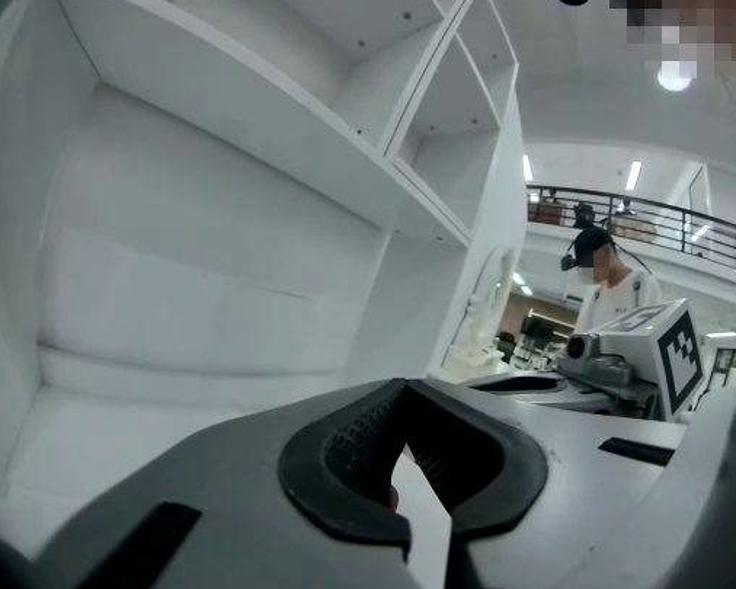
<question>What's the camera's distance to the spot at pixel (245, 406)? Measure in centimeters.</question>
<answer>45.1 centimeters.</answer>
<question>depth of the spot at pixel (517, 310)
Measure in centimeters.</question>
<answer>467.6 centimeters.</answer>
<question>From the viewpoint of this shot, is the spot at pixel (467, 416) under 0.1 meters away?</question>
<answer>Yep.</answer>
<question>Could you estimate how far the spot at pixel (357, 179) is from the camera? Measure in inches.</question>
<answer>11.4 inches.</answer>
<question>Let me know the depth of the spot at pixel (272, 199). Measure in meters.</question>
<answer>0.383 meters.</answer>
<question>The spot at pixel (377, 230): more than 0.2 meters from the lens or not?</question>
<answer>Yep.</answer>
